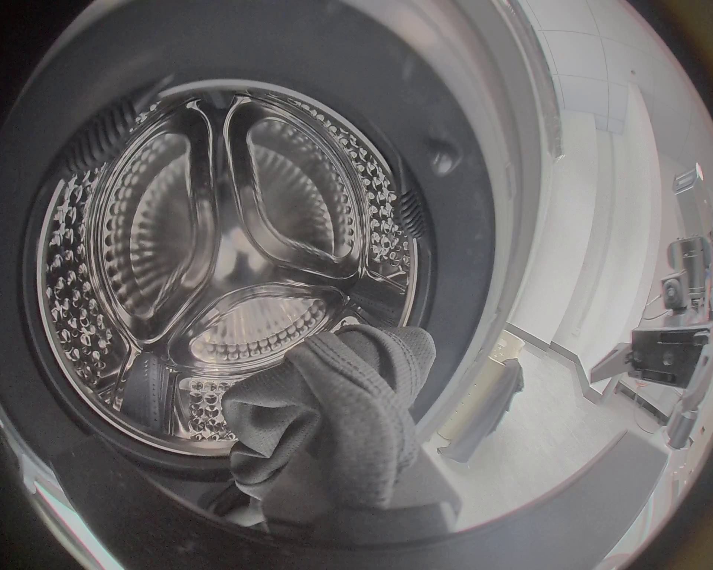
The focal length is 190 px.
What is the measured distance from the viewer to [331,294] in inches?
16.51

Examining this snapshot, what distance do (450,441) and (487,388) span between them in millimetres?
219

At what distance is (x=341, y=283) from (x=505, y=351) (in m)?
0.75

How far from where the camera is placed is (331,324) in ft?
1.42

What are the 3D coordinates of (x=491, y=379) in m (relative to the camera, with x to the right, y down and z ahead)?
(0.357, 0.250, 0.415)

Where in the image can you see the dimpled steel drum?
(223, 245)

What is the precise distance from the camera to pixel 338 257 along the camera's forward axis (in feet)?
1.28

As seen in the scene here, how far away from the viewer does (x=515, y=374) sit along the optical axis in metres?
0.41

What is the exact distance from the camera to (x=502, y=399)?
40.1 cm

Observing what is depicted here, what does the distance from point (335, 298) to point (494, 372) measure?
1.485 ft

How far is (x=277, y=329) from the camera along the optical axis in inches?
14.65

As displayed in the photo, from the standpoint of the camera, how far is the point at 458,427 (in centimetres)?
45.8

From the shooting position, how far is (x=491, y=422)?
398 millimetres

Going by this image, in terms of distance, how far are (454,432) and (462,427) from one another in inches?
1.88

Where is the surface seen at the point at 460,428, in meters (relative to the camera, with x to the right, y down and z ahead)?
(0.306, 0.421, 0.440)
